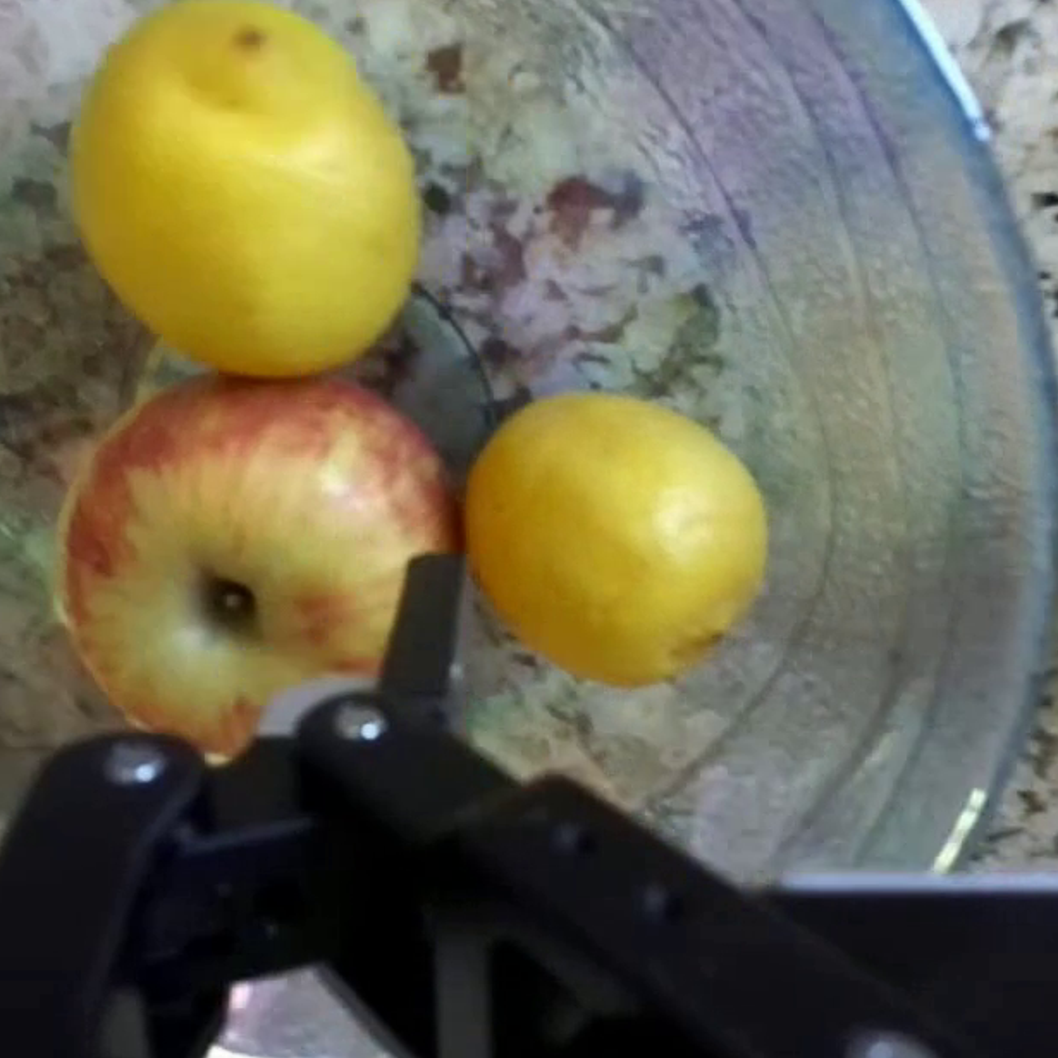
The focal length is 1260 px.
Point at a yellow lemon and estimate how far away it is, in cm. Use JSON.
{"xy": [243, 169], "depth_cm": 21.4}
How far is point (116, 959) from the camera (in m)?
0.09
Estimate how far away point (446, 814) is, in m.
0.10
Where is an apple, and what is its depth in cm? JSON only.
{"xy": [258, 504], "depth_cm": 23.3}
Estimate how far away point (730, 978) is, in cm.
7.7
